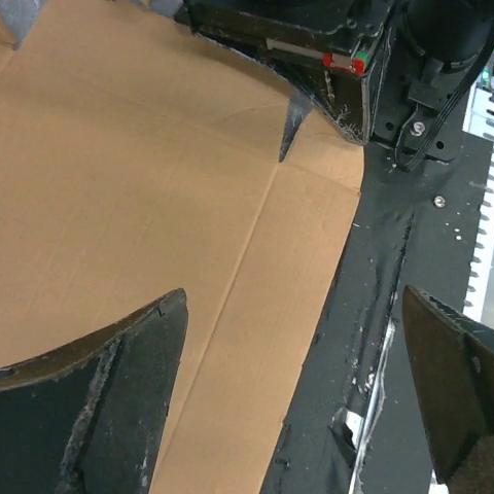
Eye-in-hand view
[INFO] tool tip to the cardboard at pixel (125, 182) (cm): 16.3
